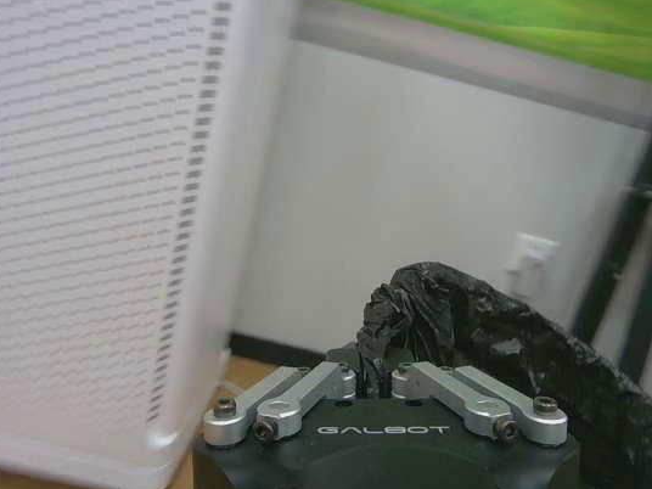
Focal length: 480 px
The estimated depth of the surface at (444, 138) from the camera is 92.4 cm.
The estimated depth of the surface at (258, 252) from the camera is 97.6 cm.
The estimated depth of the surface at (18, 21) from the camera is 43.6 cm.
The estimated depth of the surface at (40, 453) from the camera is 53.3 cm.
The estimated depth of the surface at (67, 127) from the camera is 45.8 cm.
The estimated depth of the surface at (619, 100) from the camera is 72.1 cm.
